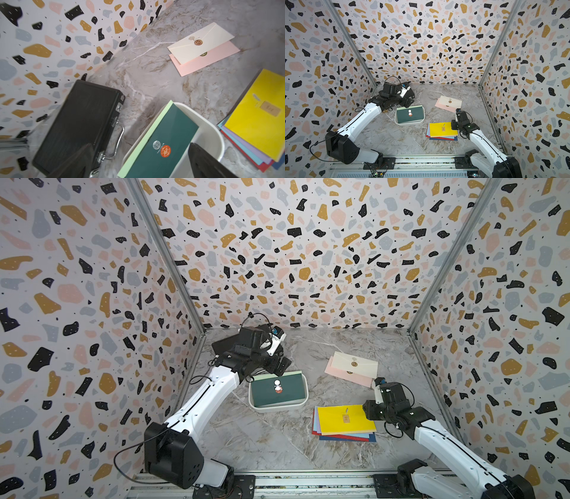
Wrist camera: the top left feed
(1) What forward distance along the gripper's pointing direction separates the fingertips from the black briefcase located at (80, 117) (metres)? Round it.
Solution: 0.20
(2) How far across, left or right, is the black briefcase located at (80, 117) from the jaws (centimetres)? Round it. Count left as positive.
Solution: +20
